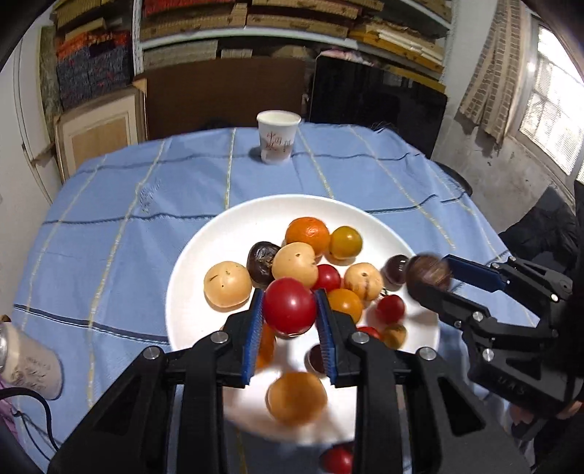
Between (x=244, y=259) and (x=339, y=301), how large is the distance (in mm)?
107

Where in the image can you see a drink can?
(25, 358)

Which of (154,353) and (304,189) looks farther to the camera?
(304,189)

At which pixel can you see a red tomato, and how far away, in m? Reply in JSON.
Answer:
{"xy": [289, 306], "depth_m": 0.098}

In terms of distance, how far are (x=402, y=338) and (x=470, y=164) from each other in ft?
5.27

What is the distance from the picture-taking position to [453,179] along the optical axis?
415 mm

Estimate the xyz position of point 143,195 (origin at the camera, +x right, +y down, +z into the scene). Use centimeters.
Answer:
(-22.7, -7.0, 29.5)

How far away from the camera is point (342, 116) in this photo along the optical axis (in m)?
1.08

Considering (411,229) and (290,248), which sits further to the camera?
(411,229)

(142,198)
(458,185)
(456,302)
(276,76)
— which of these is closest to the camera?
(456,302)

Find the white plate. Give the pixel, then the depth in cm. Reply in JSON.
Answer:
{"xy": [204, 263], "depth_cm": 20.7}

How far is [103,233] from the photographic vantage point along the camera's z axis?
23.8cm

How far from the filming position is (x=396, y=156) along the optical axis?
473 millimetres

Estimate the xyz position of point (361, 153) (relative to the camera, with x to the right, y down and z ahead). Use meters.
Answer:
(0.158, -0.189, 0.447)

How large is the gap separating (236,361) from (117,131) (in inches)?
49.79

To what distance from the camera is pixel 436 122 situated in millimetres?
1173

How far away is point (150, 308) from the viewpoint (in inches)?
7.42

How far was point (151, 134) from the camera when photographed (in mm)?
916

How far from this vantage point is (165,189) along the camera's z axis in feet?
1.02

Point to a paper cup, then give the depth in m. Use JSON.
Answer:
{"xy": [278, 136], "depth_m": 0.334}

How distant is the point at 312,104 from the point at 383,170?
825mm
